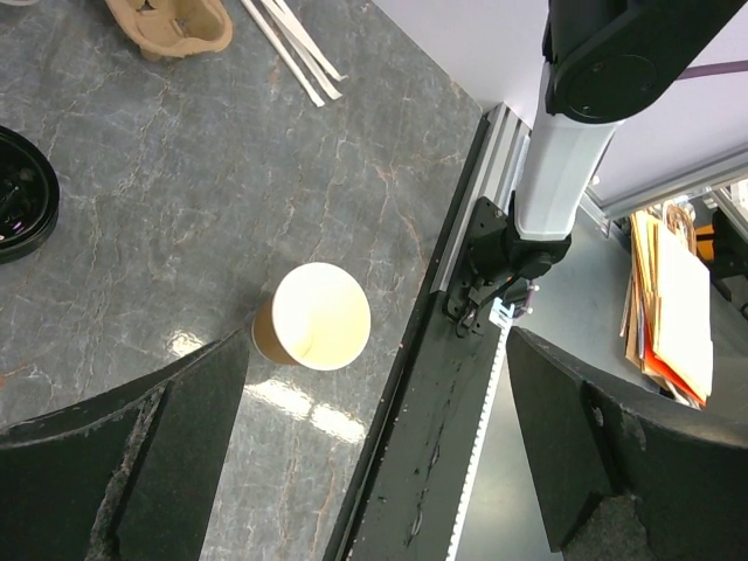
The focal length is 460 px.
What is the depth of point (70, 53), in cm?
40.0
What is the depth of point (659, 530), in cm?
6.9
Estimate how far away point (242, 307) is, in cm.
43.1
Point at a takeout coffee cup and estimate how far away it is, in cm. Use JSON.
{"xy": [312, 324], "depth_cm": 45.5}
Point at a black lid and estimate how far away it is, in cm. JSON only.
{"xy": [29, 187], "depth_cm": 32.0}
